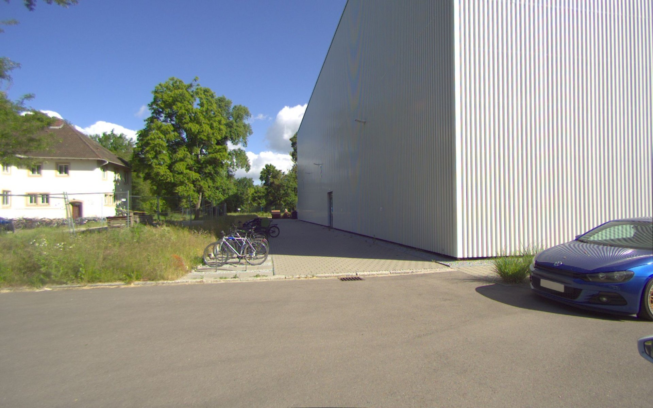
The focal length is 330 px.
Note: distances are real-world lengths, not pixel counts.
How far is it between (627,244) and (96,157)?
46945 mm

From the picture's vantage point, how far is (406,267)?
8.23m

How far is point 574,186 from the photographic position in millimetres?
10138

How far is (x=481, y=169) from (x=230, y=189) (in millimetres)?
59014

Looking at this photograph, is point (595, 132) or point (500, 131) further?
point (595, 132)

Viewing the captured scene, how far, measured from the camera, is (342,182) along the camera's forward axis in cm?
2286

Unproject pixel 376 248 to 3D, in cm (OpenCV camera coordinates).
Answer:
(171, 144, 1211)

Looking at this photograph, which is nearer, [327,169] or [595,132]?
[595,132]

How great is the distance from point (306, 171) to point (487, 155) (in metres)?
34.1

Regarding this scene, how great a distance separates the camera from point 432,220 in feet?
34.6

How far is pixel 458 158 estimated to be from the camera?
9.40 m

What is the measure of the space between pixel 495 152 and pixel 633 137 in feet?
16.2

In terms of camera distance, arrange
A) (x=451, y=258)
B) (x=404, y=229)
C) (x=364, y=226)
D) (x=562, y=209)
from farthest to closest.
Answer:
(x=364, y=226)
(x=404, y=229)
(x=562, y=209)
(x=451, y=258)

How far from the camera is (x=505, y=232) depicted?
9674mm

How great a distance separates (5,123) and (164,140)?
33781 mm

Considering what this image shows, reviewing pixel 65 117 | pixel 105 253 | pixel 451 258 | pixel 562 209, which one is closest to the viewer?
pixel 105 253

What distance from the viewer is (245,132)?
62.1 m

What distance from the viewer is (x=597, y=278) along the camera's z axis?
4.69 m

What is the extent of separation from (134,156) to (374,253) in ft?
149

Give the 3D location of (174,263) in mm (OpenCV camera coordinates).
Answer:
(-3784, 1348, 8212)

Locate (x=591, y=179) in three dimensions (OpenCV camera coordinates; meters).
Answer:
(8.04, -0.81, 10.27)

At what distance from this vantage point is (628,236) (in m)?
6.46
